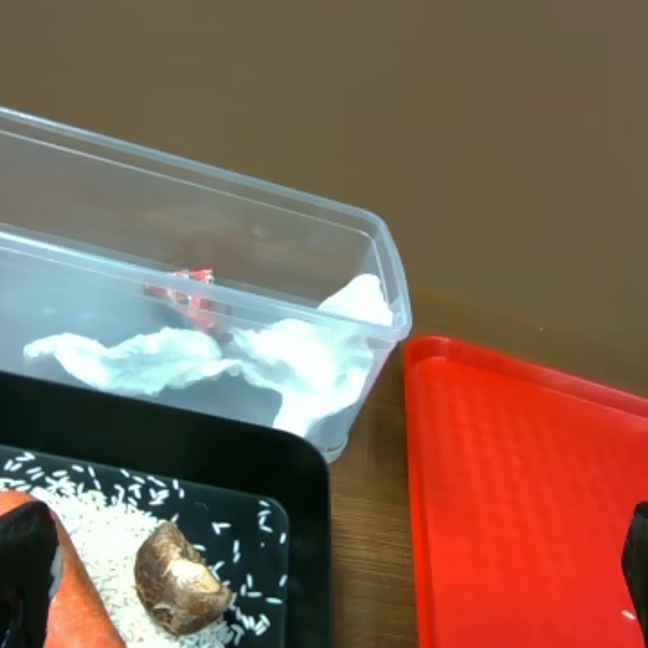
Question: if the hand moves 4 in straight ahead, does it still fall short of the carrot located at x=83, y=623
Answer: Nope

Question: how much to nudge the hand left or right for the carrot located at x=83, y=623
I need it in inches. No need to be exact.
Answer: 4 to the left

